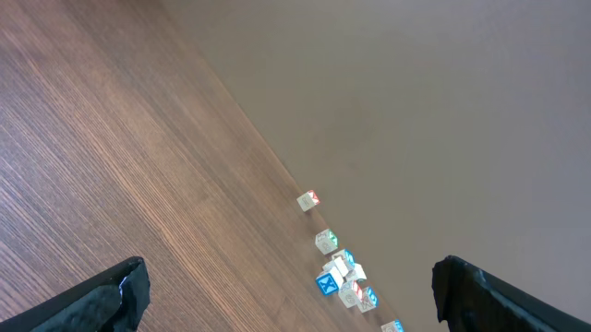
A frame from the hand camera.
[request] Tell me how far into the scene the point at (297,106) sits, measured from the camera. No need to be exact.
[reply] 0.61 m or so.
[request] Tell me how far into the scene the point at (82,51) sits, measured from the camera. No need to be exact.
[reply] 0.34 m or so.
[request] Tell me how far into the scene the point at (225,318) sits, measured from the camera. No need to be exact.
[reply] 0.29 m or so.
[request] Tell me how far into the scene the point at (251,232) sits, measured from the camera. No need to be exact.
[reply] 0.41 m or so.
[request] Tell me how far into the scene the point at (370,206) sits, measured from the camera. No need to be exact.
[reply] 0.63 m or so.
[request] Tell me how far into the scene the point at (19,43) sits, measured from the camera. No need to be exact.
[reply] 0.28 m or so.
